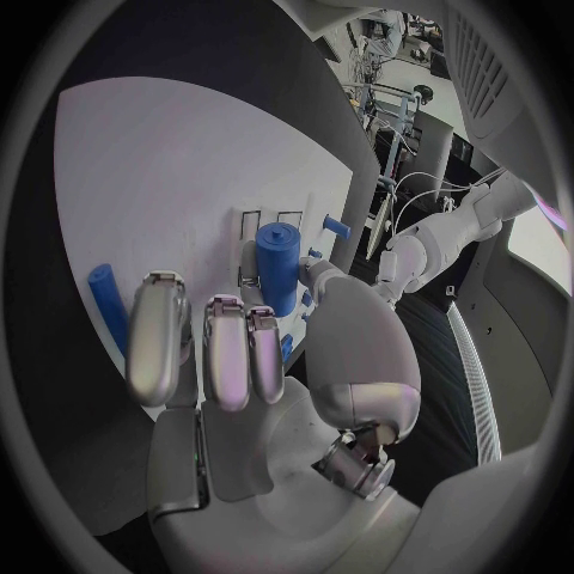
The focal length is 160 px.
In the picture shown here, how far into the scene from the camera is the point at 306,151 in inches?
6.15

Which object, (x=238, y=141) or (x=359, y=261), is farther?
(x=359, y=261)

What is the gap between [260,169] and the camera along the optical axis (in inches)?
4.81

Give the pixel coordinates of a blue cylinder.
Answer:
(278, 266)

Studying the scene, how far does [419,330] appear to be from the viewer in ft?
5.033

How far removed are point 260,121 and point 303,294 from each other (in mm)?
241

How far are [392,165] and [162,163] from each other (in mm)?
1469

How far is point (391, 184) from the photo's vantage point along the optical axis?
0.980 metres

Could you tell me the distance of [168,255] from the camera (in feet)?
0.300

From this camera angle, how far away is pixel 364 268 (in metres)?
2.056

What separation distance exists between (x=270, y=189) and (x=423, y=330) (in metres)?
2.293

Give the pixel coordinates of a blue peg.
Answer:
(104, 305)

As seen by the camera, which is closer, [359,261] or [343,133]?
[343,133]

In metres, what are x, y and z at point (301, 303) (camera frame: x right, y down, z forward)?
(0.038, 0.027, 0.321)

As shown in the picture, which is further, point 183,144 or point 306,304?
point 306,304

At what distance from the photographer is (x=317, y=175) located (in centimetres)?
19.0

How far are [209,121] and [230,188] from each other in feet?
0.139

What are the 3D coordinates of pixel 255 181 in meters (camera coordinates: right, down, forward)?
(-0.024, -0.071, 0.124)

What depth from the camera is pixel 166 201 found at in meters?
0.077
